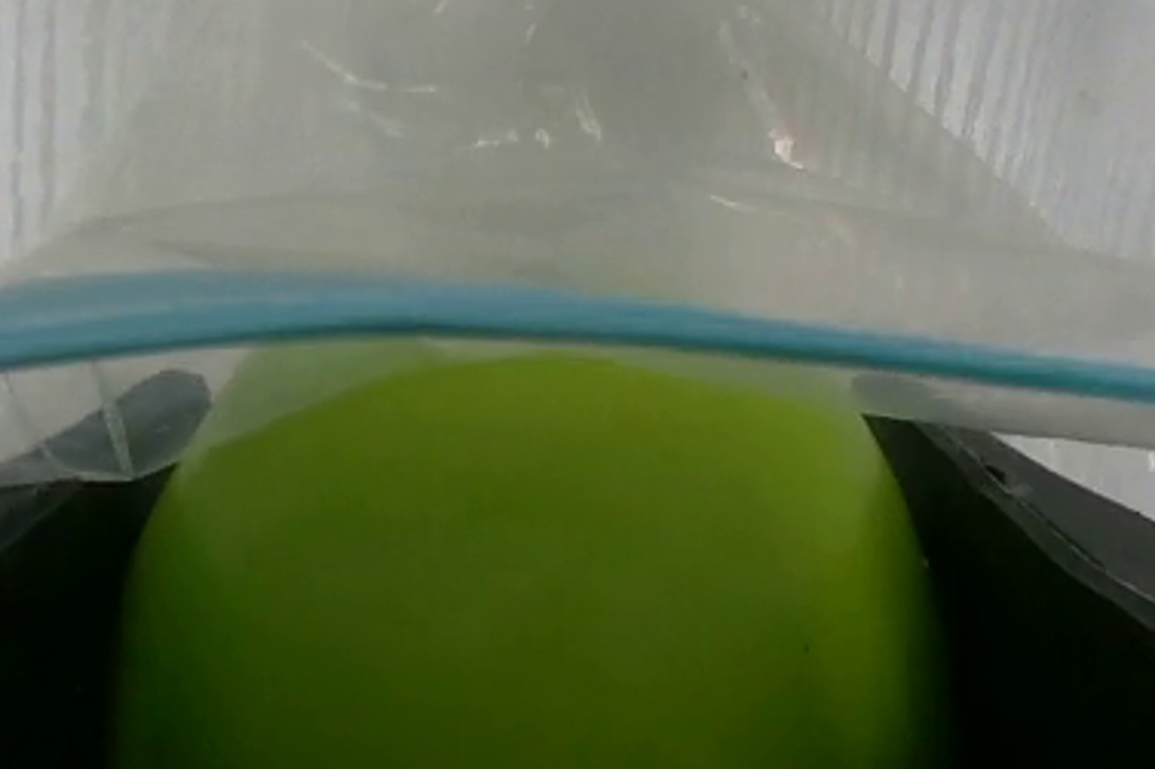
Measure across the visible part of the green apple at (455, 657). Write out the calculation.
Real size ~ 6.9 cm
Edges: (121, 657), (942, 657)
Size in the image = 942 - 121 = 821 px
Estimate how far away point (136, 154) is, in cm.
20.9
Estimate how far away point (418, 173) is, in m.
0.21
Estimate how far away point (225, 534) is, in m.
0.10
